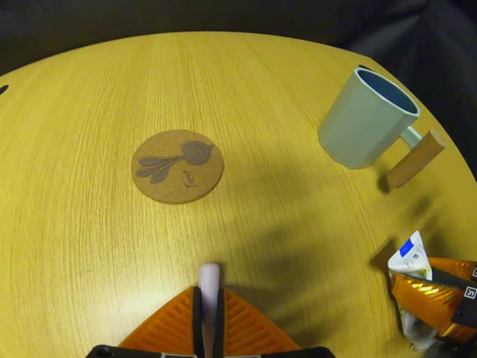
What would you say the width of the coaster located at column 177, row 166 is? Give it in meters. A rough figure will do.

The coaster located at column 177, row 166: about 0.09 meters.

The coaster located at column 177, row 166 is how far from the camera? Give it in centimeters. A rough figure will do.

About 21 centimeters.

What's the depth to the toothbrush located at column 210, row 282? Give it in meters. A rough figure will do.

About 0.14 meters.

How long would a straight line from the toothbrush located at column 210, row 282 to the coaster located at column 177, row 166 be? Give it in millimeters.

That's roughly 122 millimeters.

